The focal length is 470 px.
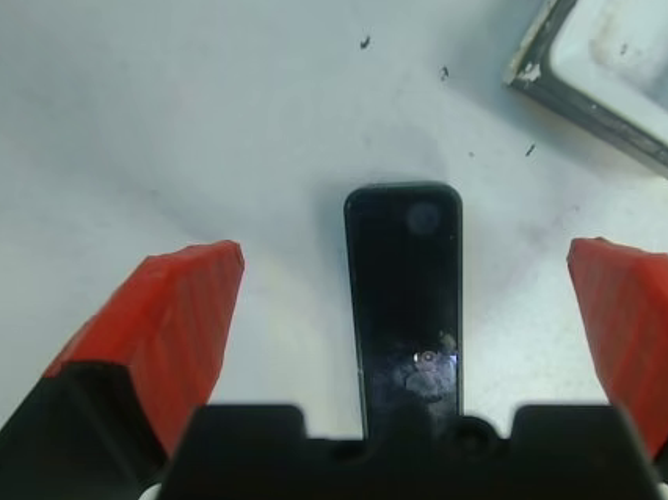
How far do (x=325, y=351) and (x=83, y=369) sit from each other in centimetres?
7.3

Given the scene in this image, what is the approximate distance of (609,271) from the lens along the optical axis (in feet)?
0.303

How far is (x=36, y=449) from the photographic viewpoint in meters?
0.065

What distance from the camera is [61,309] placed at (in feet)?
0.480

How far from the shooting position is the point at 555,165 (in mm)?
114

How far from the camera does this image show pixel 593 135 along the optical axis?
0.106 meters

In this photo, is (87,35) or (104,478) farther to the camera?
(87,35)

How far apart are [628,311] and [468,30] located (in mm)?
73

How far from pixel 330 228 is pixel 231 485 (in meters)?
0.083

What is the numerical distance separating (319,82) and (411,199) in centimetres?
3.7

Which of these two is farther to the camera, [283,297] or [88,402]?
[283,297]

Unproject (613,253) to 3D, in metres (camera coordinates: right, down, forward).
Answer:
(0.060, 0.000, 0.093)

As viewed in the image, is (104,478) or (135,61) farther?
(135,61)

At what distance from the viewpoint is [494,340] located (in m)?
0.128

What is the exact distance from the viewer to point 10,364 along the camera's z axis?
0.154 metres

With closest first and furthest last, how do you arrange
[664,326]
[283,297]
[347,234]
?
[664,326]
[347,234]
[283,297]

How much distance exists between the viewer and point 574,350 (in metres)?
0.125

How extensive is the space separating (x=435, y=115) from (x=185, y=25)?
0.203 ft

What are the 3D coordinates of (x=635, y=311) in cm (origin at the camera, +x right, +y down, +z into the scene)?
(5.8, 1.1, 8.2)

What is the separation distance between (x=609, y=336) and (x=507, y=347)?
0.127ft

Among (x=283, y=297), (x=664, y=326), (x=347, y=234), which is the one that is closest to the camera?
(x=664, y=326)

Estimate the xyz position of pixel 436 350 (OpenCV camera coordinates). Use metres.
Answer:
(0.027, 0.026, 0.118)

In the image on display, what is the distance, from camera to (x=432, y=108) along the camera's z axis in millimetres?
116
